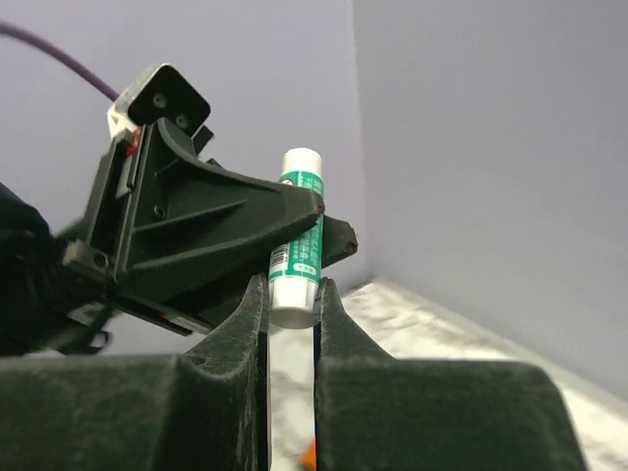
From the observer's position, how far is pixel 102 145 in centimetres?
54.1

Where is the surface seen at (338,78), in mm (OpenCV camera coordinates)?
(49, -311, 763)

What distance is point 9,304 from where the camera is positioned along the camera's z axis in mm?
200

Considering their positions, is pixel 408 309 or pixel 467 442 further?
pixel 408 309

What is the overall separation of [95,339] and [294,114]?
1.913 ft

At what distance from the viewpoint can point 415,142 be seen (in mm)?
734

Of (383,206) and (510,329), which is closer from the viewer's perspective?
(510,329)

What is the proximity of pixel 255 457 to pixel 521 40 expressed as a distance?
2.056 ft

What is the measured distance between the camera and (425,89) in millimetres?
679

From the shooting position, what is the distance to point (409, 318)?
792 millimetres

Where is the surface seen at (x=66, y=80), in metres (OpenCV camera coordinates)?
(-0.320, -0.201, 0.497)

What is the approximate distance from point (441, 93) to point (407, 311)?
1.423 feet

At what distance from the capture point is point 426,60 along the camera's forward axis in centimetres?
65.6

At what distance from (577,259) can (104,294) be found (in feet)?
2.06

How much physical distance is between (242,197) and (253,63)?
56.4 cm

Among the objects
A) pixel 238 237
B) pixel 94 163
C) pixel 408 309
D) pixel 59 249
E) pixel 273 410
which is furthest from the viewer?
pixel 408 309

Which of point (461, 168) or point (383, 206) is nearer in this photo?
point (461, 168)

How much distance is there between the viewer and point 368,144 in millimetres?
840

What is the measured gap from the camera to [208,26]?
0.58 meters

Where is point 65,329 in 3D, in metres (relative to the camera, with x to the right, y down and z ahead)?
(-0.134, 0.051, 0.207)

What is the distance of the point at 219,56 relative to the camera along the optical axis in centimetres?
60.9

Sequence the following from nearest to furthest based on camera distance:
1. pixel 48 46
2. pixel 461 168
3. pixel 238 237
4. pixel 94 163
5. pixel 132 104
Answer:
pixel 238 237
pixel 132 104
pixel 48 46
pixel 94 163
pixel 461 168

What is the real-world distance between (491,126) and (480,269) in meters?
0.26
